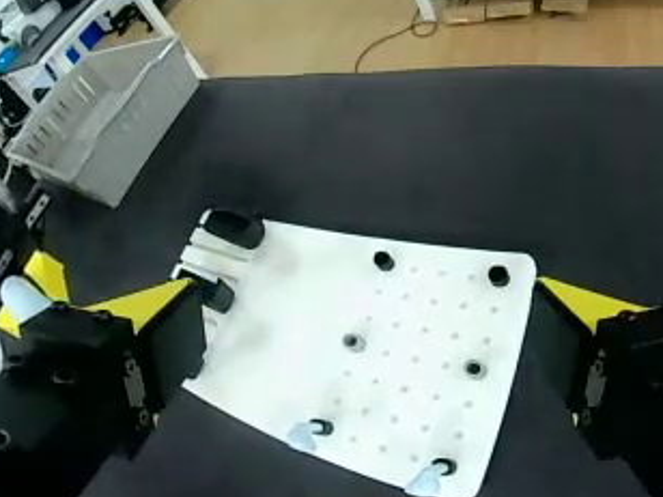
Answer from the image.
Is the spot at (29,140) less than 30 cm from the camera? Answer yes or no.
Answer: no
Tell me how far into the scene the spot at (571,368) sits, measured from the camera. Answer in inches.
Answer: 3.3
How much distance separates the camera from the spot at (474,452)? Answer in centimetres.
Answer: 22.9
